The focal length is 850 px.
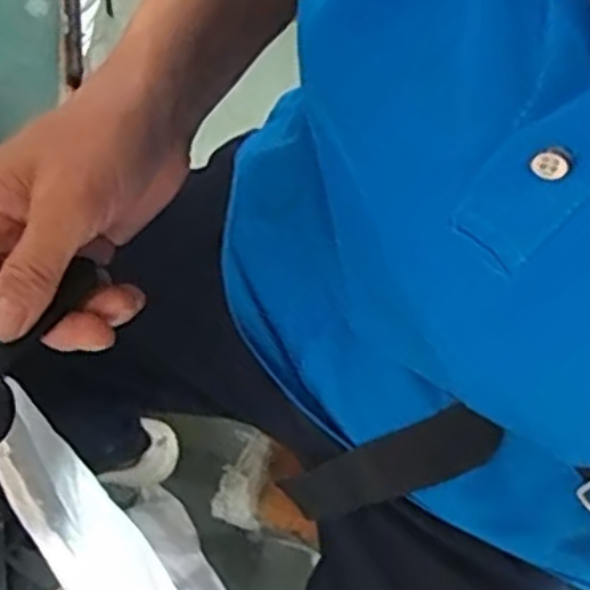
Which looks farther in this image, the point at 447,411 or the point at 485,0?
the point at 447,411

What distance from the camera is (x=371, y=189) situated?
1.074 feet

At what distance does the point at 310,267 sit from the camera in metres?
0.444

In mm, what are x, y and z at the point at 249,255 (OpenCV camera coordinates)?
(-26, -22, 488)

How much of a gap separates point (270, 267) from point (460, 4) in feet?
0.808

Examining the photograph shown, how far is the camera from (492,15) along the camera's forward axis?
236 mm

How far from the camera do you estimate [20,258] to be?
31.8 centimetres

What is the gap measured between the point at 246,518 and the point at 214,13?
1.183 feet

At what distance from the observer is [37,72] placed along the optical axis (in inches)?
20.11

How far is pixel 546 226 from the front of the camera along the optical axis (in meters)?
0.248

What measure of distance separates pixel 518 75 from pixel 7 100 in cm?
35.7

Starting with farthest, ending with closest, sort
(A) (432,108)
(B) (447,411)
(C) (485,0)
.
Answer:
(B) (447,411)
(A) (432,108)
(C) (485,0)

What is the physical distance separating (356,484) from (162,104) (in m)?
0.234

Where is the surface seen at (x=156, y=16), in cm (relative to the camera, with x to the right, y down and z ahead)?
(-5.7, -11.4, 35.2)

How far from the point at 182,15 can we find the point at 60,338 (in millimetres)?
142

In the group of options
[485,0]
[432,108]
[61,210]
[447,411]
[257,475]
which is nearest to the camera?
[485,0]

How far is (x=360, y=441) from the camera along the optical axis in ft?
1.485

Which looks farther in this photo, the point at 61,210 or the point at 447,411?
the point at 447,411

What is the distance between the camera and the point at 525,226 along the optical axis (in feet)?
0.829

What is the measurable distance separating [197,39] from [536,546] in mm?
293

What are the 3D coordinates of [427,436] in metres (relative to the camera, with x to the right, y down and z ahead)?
(0.065, 0.071, 0.425)

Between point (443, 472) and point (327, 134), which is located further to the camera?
point (443, 472)

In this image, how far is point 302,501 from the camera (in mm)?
535
